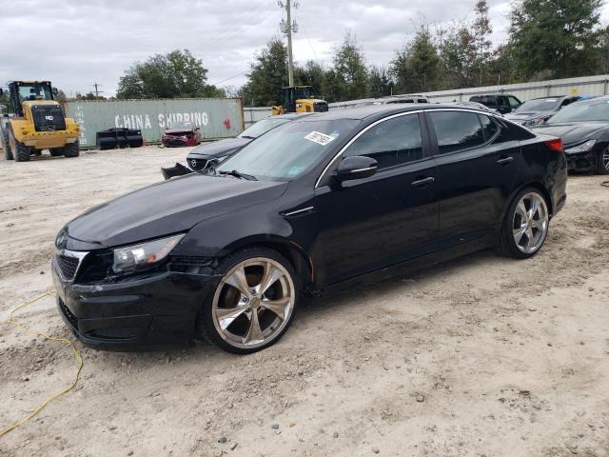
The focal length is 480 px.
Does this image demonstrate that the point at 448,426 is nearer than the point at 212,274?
Yes

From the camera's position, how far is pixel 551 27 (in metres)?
29.0

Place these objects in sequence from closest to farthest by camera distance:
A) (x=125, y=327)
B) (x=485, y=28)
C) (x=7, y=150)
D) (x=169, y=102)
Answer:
(x=125, y=327) → (x=7, y=150) → (x=169, y=102) → (x=485, y=28)

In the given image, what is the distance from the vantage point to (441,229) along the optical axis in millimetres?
4172

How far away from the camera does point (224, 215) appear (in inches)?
125

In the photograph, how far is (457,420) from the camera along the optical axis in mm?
2537

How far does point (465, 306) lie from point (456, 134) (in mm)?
1560

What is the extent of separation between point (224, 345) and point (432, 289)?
6.48ft

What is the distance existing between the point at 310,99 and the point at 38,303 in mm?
25076

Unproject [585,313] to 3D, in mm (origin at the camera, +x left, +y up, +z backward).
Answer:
(-2117, -641, -3648)

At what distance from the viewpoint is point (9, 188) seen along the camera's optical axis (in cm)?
1264

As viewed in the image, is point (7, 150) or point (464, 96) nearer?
point (7, 150)

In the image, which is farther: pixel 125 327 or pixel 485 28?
pixel 485 28

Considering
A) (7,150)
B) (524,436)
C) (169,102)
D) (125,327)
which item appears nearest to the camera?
(524,436)

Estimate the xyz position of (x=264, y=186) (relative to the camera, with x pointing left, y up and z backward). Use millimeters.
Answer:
(295, 309, -3531)

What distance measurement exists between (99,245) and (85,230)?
1.13ft

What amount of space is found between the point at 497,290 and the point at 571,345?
98 cm

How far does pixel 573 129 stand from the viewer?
9289 mm

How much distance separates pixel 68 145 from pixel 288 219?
21.2 meters

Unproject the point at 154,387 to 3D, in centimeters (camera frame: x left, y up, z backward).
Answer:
(93, -99, -302)

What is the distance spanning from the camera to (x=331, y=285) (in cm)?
366

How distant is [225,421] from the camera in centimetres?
265

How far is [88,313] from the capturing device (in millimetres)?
2967
